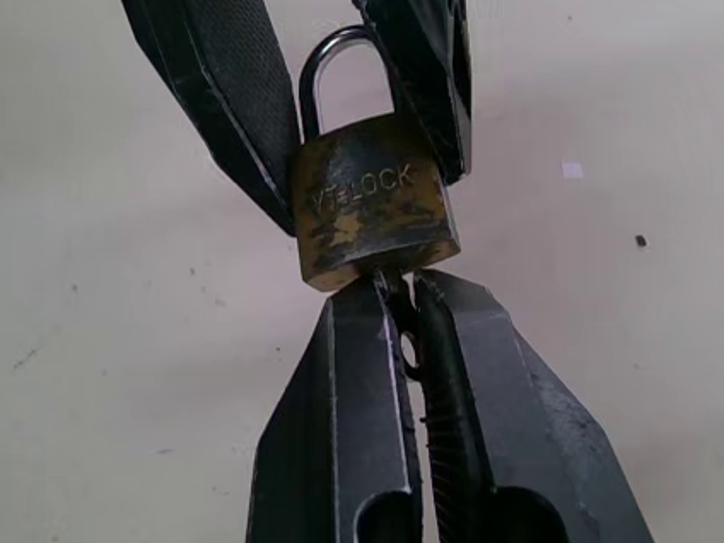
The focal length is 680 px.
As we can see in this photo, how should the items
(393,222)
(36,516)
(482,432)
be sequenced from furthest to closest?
(36,516) > (393,222) > (482,432)

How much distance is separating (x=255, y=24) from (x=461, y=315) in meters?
0.062

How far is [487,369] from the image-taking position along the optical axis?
2.82 inches

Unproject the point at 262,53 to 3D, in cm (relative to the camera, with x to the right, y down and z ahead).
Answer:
(-1.6, -3.5, 10.8)

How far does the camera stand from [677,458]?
158mm

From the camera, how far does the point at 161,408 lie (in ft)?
0.506

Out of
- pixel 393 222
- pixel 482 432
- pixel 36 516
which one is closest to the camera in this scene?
pixel 482 432

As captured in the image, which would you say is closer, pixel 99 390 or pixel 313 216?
pixel 313 216

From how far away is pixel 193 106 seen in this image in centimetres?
9.0

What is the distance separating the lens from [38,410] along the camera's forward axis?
15.3cm

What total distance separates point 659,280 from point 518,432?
129mm

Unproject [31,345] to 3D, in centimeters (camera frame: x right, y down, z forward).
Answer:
(-8.0, 1.8, 15.9)

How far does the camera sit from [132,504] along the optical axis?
14.5 centimetres

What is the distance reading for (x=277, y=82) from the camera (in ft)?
0.361

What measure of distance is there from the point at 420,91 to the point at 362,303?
30 millimetres

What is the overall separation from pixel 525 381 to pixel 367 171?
0.038 m

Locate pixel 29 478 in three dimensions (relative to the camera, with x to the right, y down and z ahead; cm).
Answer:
(-7.4, 4.6, 14.6)

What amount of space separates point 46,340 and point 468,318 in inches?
4.73

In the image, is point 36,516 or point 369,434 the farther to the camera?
point 36,516

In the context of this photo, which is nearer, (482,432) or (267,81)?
(482,432)

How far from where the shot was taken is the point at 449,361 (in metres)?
0.074

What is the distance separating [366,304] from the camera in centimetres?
8.4

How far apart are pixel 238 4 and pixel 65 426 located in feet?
0.337
